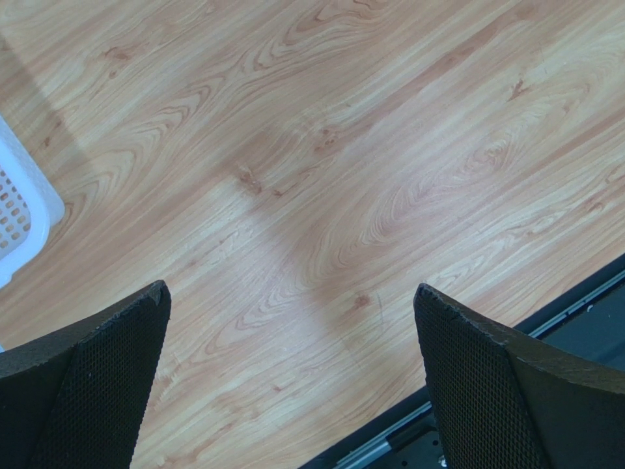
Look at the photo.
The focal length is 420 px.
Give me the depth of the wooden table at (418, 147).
Approx. 431 mm
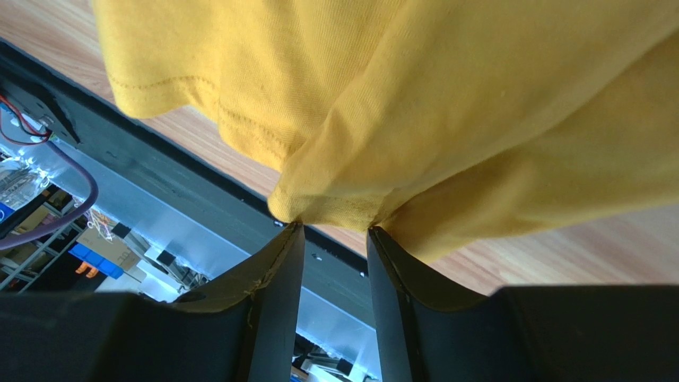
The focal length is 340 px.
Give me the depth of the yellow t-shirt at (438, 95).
Approx. 82 mm
